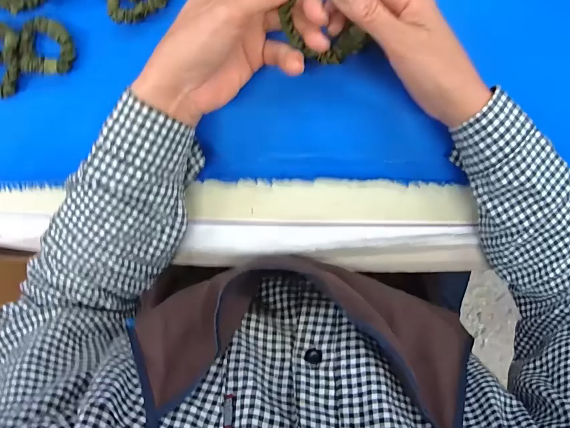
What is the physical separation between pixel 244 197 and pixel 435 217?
15.7cm

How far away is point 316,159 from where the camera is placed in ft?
1.036

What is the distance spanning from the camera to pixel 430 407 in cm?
21.7

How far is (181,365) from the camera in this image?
0.223 m

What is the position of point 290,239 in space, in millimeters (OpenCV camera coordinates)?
(5, 20, 328)

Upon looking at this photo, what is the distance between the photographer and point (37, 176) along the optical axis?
1.113ft

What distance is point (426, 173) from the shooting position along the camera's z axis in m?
0.312

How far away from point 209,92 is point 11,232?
26.5cm

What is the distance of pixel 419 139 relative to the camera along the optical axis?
1.001 ft

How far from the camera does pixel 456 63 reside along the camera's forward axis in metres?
0.228

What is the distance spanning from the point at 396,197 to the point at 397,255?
0.161ft

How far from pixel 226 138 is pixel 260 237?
8.3 centimetres

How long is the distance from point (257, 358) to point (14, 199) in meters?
0.283

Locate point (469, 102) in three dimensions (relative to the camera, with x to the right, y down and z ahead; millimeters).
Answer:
(119, -70, 236)

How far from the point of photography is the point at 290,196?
1.057ft

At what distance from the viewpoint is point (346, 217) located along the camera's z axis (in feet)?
1.057

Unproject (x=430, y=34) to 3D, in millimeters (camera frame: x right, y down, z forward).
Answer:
(92, -110, 226)

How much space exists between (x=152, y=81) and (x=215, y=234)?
142mm
